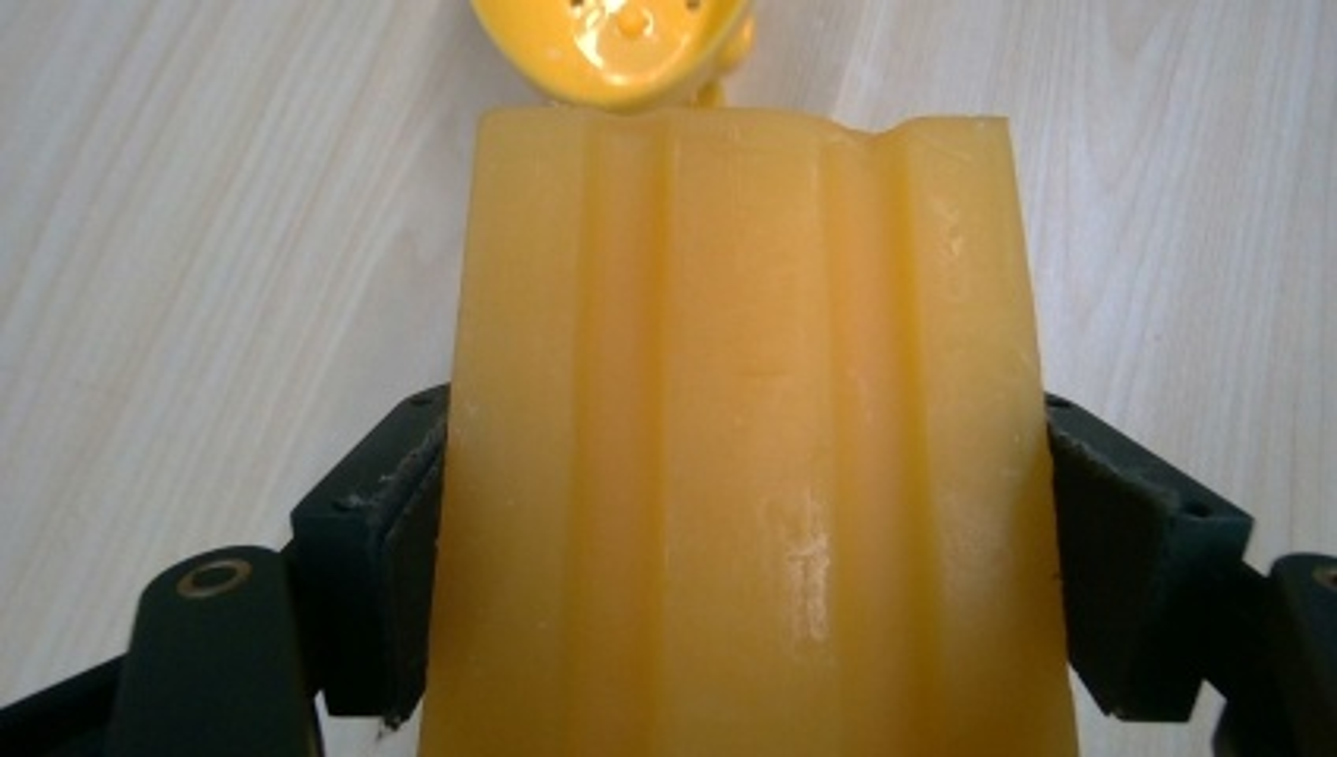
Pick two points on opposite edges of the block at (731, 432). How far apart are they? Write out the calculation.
Actual size ≈ 6.7 cm
Opposite edges: (449, 432), (1045, 432)
Apparent size = 1045 - 449 = 596 px
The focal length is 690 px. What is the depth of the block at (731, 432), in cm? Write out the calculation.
Distance from the camera = focal length × actual size / apparent size = 690 × 6.7 / 596 = 7.8 cm
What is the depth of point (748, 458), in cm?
7.6
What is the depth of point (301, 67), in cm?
21.6
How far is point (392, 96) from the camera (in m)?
0.21
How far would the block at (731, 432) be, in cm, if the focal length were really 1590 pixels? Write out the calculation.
Distance from the camera = focal length × actual size / apparent size = 1590 × 6.7 / 596 = 17.9 cm
